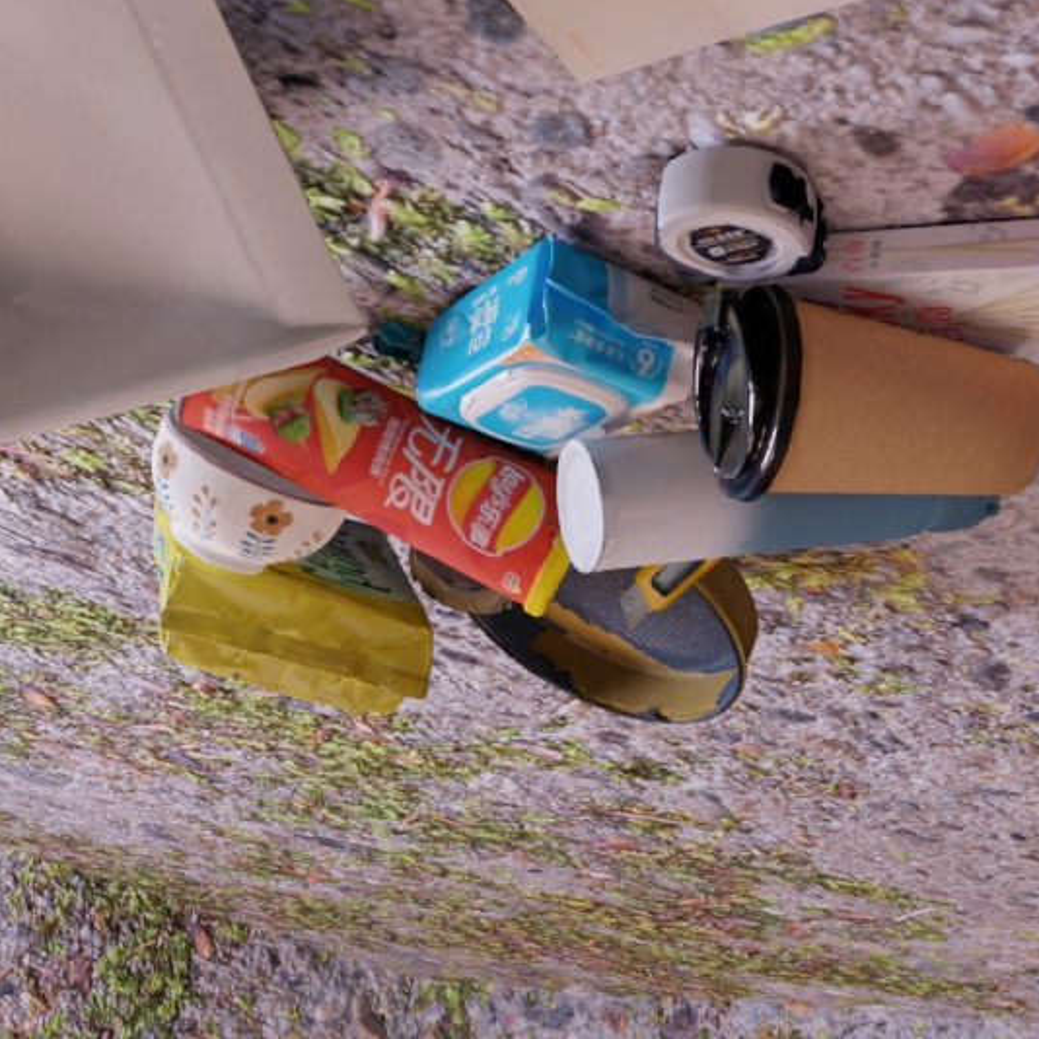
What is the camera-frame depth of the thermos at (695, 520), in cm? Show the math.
Opposite edges: (561, 537), (999, 500)
Real size across the line of sight: about 21.3 cm
Size in the image = sqrt((999 - 561)^2 + (537 - 500)^2) = 440 px
Focal length: about 1790 px
Depth = focal length * real size / size in the image = 1790 * 21.3 / 440 = 86.7 cm
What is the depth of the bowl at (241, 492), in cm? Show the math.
Opposite edges: (155, 435), (327, 544)
Real size across the line of sight: about 11.0 cm
Size in the image = sqrt((327 - 155)^2 + (544 - 435)^2) = 204 px
Depth = focal length * real size / size in the image = 1790 * 11.0 / 204 = 96.5 cm
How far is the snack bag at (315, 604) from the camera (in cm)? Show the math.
Opposite edges: (160, 608), (431, 629)
Real size across the line of sight: about 16.5 cm
Size in the image = sqrt((431 - 160)^2 + (629 - 608)^2) = 272 px
Depth = focal length * real size / size in the image = 1790 * 16.5 / 272 = 108.6 cm
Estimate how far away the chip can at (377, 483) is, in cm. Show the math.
Opposite edges: (182, 398), (554, 596)
Real size across the line of sight: about 21.7 cm
Size in the image = sqrt((554 - 182)^2 + (596 - 398)^2) = 421 px
Depth = focal length * real size / size in the image = 1790 * 21.7 / 421 = 92.3 cm
